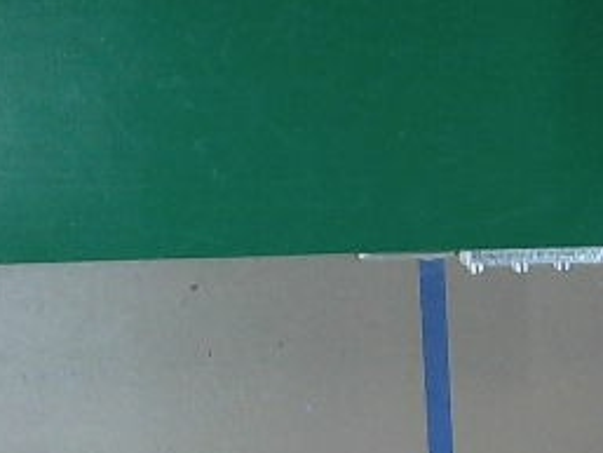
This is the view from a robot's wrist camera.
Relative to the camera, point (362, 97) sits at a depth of 13.2 inches.
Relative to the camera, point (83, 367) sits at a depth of 16.8 inches.
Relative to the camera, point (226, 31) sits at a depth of 13.1 inches.
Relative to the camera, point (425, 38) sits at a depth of 13.1 inches.
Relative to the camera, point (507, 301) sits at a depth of 16.6 inches.
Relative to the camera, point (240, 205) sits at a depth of 13.4 inches.
